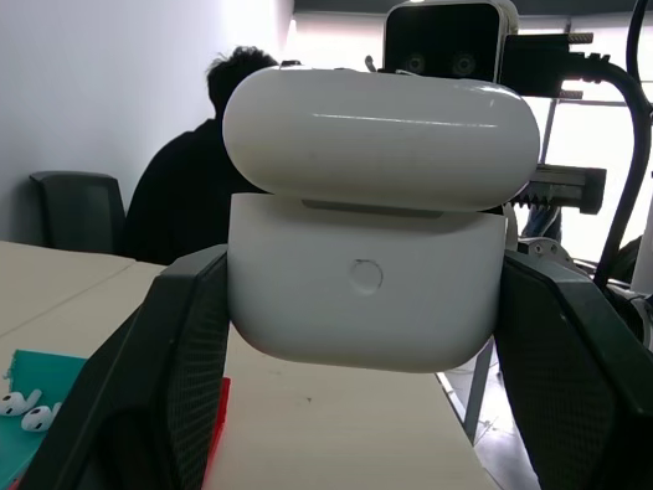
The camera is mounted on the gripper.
<question>What is the depth value of the spot at pixel (16, 475) in cm? Round it. Write numbers in words.</question>
<answer>twenty-seven centimetres</answer>
<question>What is the depth value of the spot at pixel (389, 249) in cm? Round it. Write numbers in words.</question>
<answer>nine centimetres</answer>
<question>What is the depth value of the spot at pixel (555, 321) in cm? Round it. Write numbers in words.</question>
<answer>seven centimetres</answer>
<question>What is the depth value of the spot at pixel (313, 360) in cm? Round it. Write numbers in words.</question>
<answer>nine centimetres</answer>
<question>What is the depth value of the spot at pixel (392, 155) in cm? Round it. Write numbers in words.</question>
<answer>eight centimetres</answer>
<question>What is the depth value of the spot at pixel (292, 197) in cm? Round it. Write numbers in words.</question>
<answer>nine centimetres</answer>
<question>Quick one: depth of the spot at pixel (440, 124) in cm? Round it. Write numbers in words.</question>
<answer>eight centimetres</answer>
